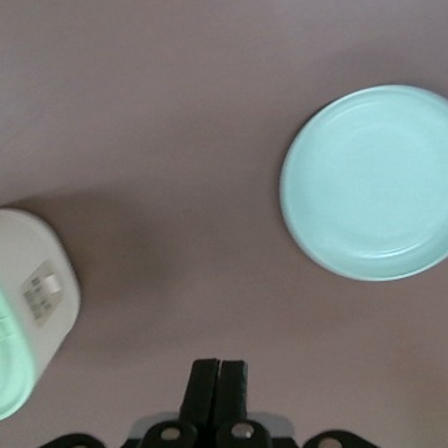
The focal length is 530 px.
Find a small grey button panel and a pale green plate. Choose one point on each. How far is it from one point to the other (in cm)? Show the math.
Small grey button panel: pixel (45, 292), depth ≈ 49.5 cm
Pale green plate: pixel (384, 181), depth ≈ 54.0 cm
Offset in the image plane ≈ 34.5 cm
Depth offset = 54.0 - 49.5 = 4.5 cm
Distance = √(offset in the image plane² + depth offset²) = √(34.5² + 4.5²) = 34.8 cm
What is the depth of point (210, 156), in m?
0.546
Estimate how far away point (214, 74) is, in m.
0.523
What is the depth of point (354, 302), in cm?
58.6
